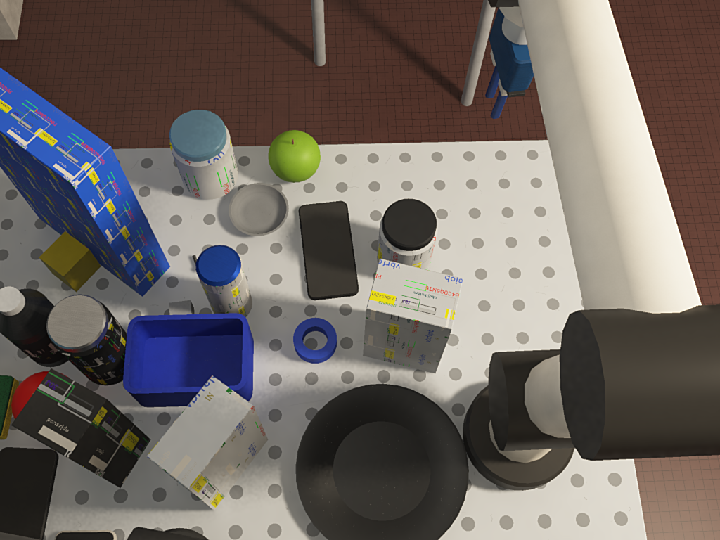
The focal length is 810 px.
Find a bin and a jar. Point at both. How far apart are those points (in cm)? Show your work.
Bin: pixel (187, 356), depth ≈ 103.5 cm
Jar: pixel (203, 154), depth ≈ 102.5 cm
Offset across the image ≈ 25.8 cm
Depth offset = 103.5 - 102.5 = 1.0 cm
Straight-line distance = √(offset across the image² + depth offset²) = √(25.8² + 1.0²) = 25.8 cm
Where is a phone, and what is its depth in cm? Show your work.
Location: (328, 250)
Edges: (303, 253), (353, 247)
Size in the image = √((353 - 303)² + (253 - 247)²) = 50 px
Actual size ≈ 6.8 cm
Distance from the camera = focal length × actual size / size in the image = 810 × 6.8 / 50 = 110.2 cm
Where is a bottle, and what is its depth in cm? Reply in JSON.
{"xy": [29, 324], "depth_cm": 92.2}
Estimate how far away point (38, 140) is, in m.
0.810
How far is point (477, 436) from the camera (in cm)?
97.0
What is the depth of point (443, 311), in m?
0.883
